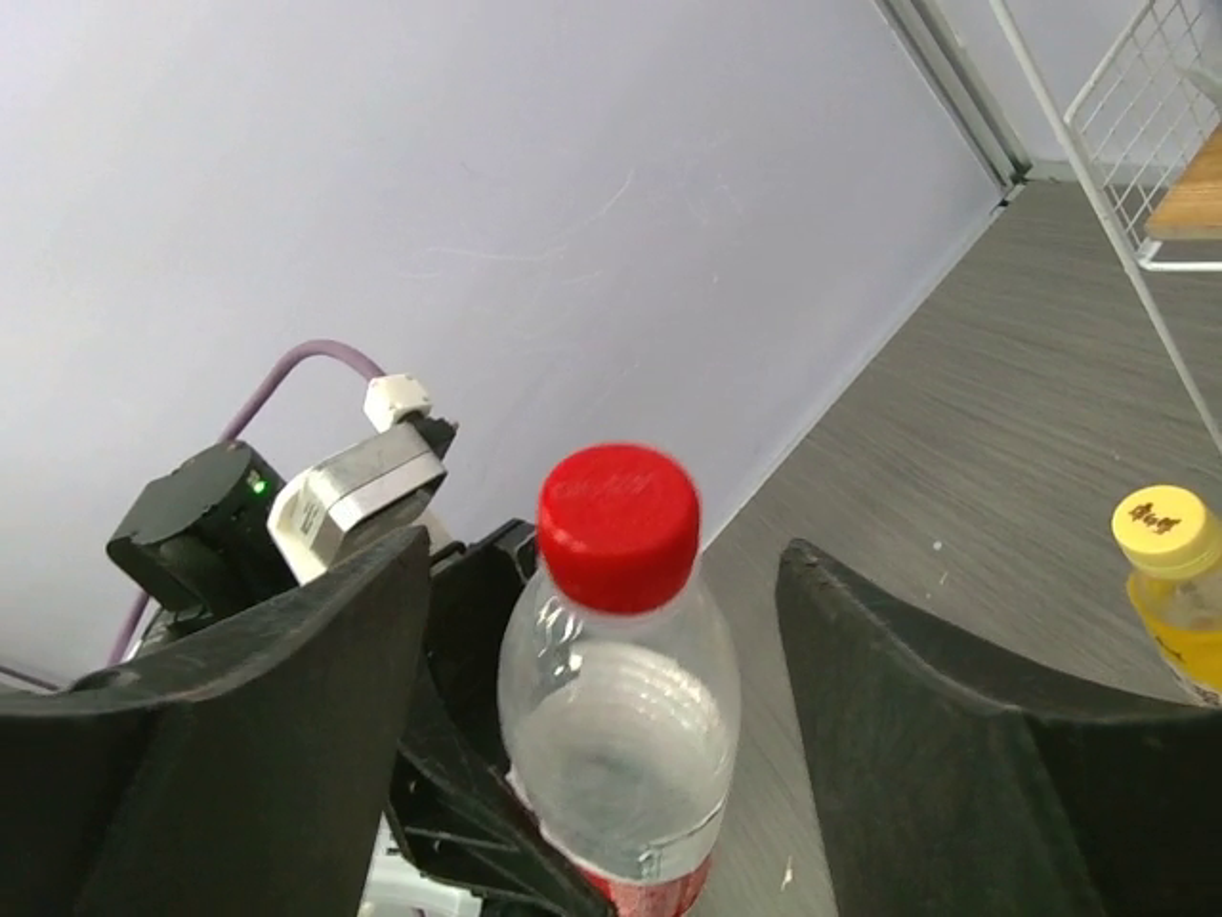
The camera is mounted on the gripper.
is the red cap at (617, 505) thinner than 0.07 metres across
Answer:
yes
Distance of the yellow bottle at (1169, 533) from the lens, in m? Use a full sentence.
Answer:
From the lens, the yellow bottle at (1169, 533) is about 0.260 metres away.
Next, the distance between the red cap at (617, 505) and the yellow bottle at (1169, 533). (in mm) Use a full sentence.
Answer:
The distance of the red cap at (617, 505) from the yellow bottle at (1169, 533) is about 229 millimetres.
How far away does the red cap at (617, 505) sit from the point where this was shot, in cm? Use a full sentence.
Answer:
The range from the camera to the red cap at (617, 505) is 14.0 centimetres.
